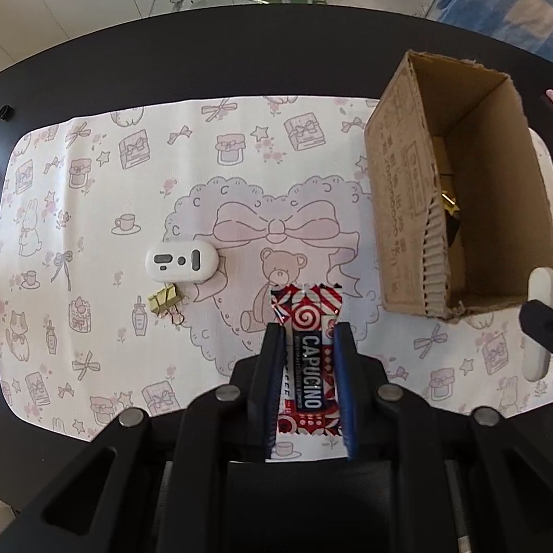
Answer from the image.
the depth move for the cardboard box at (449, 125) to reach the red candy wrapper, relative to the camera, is closer
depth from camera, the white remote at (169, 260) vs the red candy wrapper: farther
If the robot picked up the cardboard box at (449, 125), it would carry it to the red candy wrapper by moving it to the left in the frame.
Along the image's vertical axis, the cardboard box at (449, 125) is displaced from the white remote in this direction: up.
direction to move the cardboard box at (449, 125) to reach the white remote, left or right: left
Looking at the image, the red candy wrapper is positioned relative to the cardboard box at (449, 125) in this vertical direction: down.
